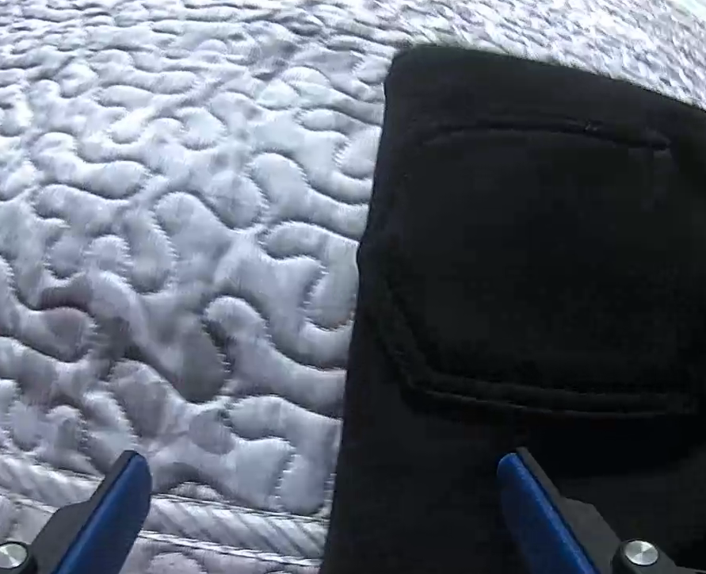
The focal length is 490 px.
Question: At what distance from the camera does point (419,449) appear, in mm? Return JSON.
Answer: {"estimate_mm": 125}

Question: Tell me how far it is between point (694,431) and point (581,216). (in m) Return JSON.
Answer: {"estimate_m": 0.08}

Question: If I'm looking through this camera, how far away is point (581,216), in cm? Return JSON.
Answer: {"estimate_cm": 14}

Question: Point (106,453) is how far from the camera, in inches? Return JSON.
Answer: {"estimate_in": 6}

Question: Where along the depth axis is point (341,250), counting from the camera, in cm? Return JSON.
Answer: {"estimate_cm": 18}

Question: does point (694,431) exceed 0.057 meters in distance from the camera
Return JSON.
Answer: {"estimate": true}

